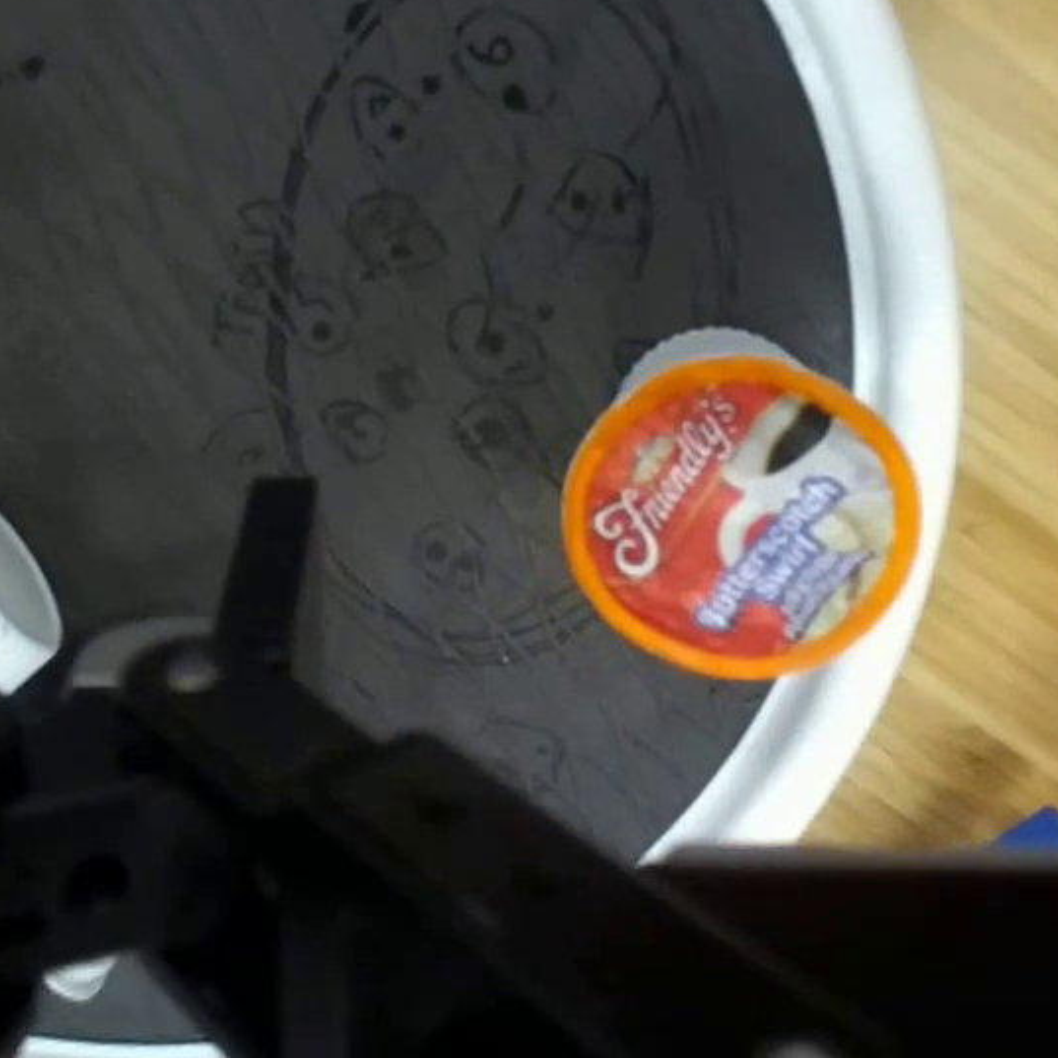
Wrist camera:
[request] How far is the butterscotch cup from where the picture was taken (centimeters)? No need to be exact.
[reply] 21 centimeters
[request] how wide the butterscotch cup is (centimeters)? No need to be exact.
[reply] 5 centimeters
